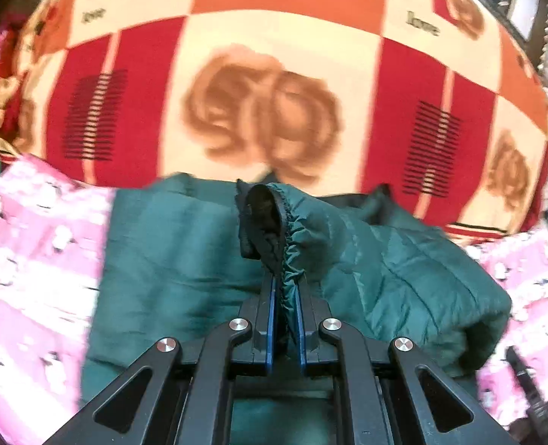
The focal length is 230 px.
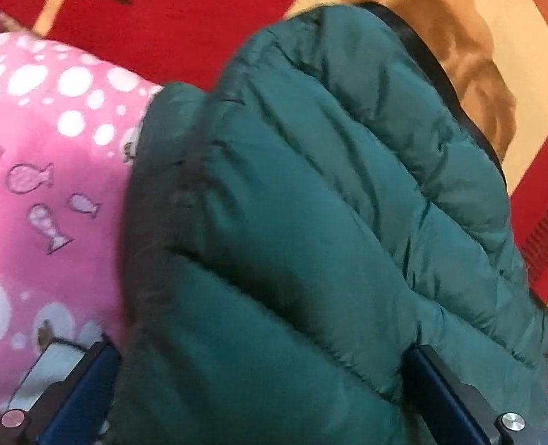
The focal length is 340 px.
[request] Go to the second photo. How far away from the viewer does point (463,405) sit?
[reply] about 2.9 inches
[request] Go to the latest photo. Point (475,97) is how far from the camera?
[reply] about 9.1 inches
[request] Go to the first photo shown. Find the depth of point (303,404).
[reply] about 5.5 inches
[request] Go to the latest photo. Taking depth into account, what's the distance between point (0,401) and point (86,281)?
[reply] about 2.1 inches
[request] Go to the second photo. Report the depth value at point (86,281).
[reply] about 4.2 inches
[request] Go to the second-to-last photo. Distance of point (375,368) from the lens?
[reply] about 2.4 inches
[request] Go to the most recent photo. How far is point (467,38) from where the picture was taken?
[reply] about 8.2 inches
